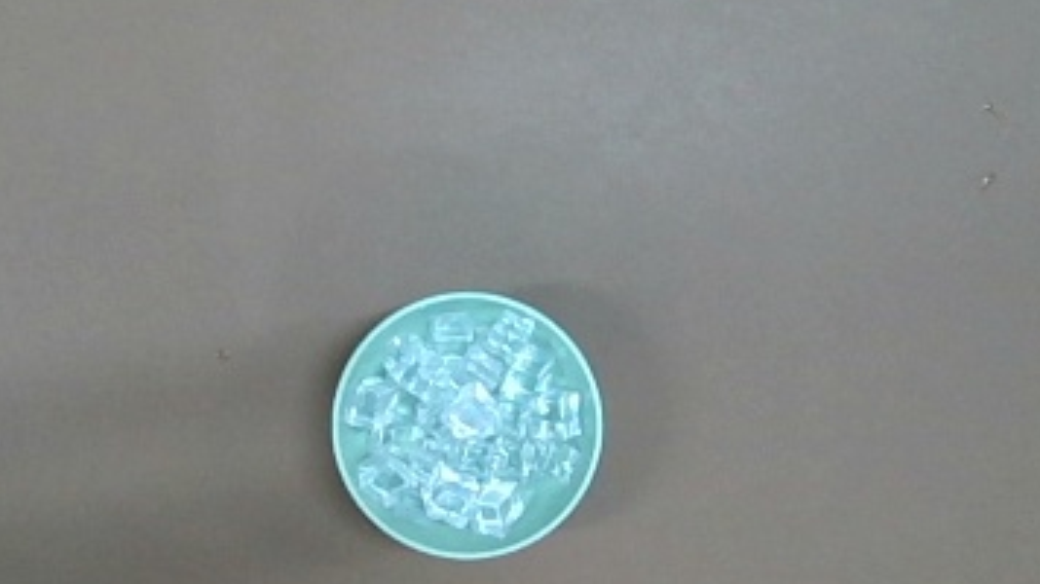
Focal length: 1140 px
Planning a pinch grasp: is the small green bowl narrower than the 200 millimetres finger gap? True or false? true
How much distance separates the camera from the small green bowl? Roughly is fine. approximately 570 millimetres
